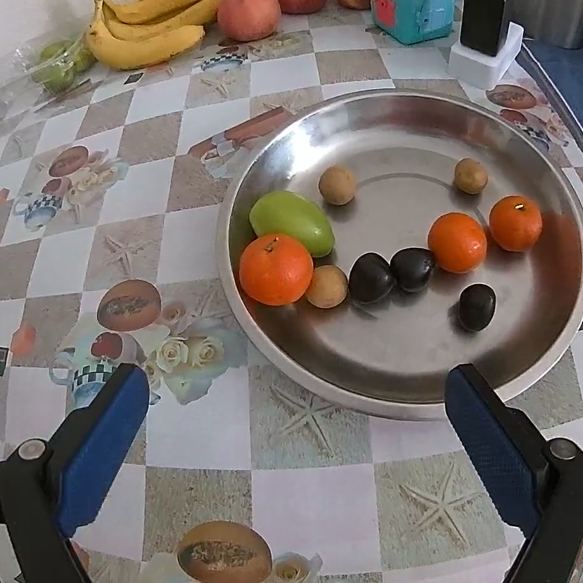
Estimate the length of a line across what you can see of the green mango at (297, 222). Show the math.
Real span ≈ 5.4 cm
Opposite edges: (252, 205), (334, 236)
Apparent span = √((334 − 252)² + (236 − 205)²) = 88 px
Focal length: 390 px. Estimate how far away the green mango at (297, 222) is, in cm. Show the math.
Depth = focal length × real span / apparent span = 390 × 5.4 / 88 = 23.9 cm
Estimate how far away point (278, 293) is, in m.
0.204
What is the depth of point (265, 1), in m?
0.364
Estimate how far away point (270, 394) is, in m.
0.216
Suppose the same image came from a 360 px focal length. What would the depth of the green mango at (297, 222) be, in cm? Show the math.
Depth = focal length × real span / apparent span = 360 × 5.4 / 88 = 22.1 cm
